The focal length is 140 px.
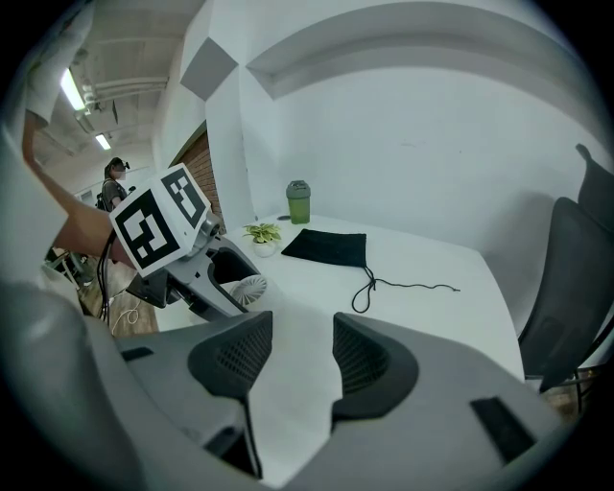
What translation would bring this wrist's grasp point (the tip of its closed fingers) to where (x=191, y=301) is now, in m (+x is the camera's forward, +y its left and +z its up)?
(0.011, 0.108, -0.008)

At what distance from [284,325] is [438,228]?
1.876 ft

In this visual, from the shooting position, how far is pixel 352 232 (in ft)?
1.465

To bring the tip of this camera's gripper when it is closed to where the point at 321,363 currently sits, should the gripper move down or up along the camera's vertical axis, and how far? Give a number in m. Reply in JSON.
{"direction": "down", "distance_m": 0.092}

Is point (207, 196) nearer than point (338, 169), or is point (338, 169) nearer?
point (338, 169)

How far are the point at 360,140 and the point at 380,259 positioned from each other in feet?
1.402

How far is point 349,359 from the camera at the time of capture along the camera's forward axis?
0.268 ft

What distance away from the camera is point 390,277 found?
25.9 centimetres

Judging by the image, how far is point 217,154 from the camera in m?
0.678

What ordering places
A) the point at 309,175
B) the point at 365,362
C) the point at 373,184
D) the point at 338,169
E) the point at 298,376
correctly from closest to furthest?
the point at 365,362 < the point at 298,376 < the point at 373,184 < the point at 338,169 < the point at 309,175

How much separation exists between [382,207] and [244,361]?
0.581 meters

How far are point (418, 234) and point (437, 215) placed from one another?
3.87 inches

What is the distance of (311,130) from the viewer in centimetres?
52.2

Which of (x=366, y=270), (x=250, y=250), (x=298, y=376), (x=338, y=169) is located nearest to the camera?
(x=298, y=376)

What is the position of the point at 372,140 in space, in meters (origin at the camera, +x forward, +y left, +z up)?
(0.419, -0.234, 0.353)

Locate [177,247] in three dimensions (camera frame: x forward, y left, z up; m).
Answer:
(0.090, 0.098, -0.005)

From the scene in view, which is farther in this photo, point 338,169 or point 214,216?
point 338,169

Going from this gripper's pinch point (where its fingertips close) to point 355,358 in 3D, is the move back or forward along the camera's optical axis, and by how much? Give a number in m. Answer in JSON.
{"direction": "back", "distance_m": 0.030}

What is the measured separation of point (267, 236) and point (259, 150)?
506mm

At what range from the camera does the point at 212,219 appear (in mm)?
149

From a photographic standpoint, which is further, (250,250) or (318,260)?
(250,250)

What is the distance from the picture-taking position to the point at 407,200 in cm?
44.1

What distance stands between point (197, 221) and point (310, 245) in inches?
11.16

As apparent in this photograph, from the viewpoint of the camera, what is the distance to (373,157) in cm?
44.5

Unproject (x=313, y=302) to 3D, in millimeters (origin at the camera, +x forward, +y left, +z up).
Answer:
(227, -12, -100)

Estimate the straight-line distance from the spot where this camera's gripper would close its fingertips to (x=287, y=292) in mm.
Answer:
149

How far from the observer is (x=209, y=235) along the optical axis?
0.150 metres
